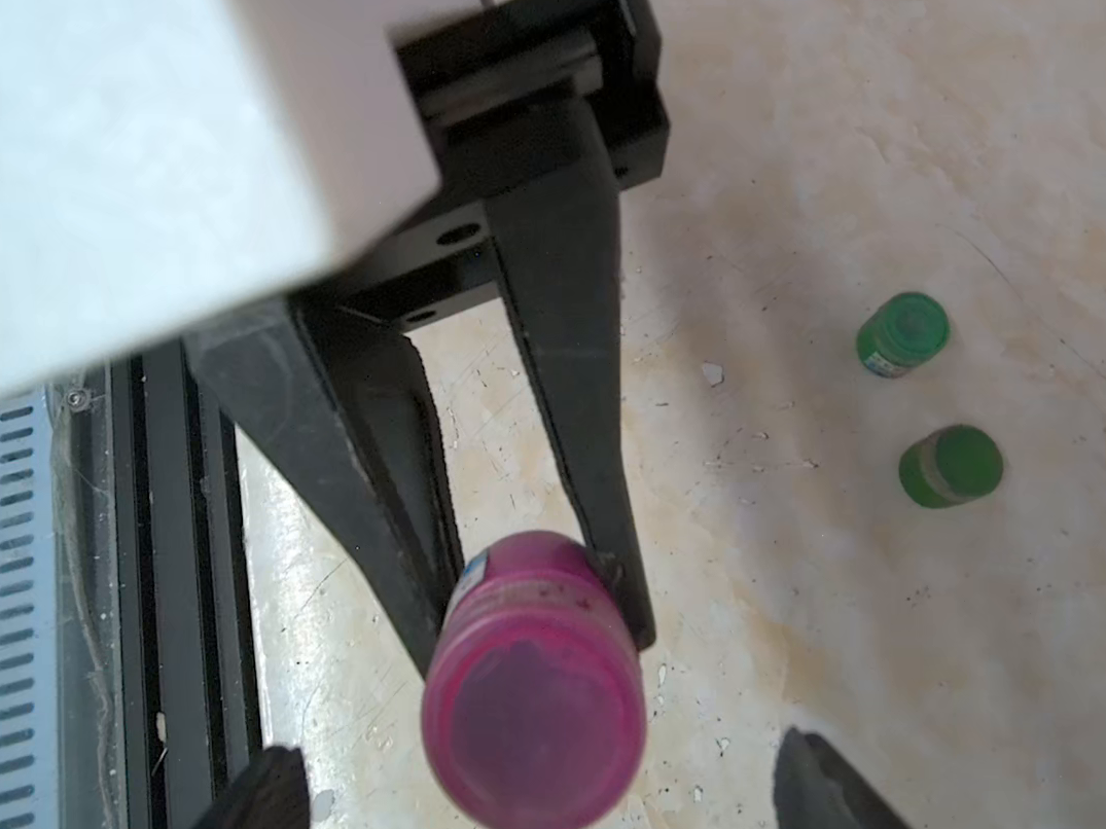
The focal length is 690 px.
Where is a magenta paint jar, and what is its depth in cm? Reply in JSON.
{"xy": [531, 680], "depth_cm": 9.9}
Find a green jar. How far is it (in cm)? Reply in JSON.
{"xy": [907, 328], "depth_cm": 34.6}
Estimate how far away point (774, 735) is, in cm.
32.3
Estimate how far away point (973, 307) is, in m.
0.385
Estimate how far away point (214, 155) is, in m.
0.036
